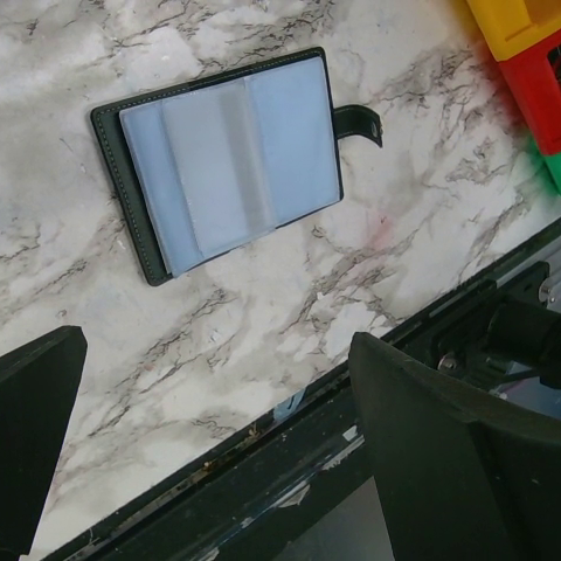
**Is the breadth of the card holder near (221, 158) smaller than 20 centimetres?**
Yes

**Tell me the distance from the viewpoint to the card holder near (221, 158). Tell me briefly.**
I'd estimate 26.9 centimetres.

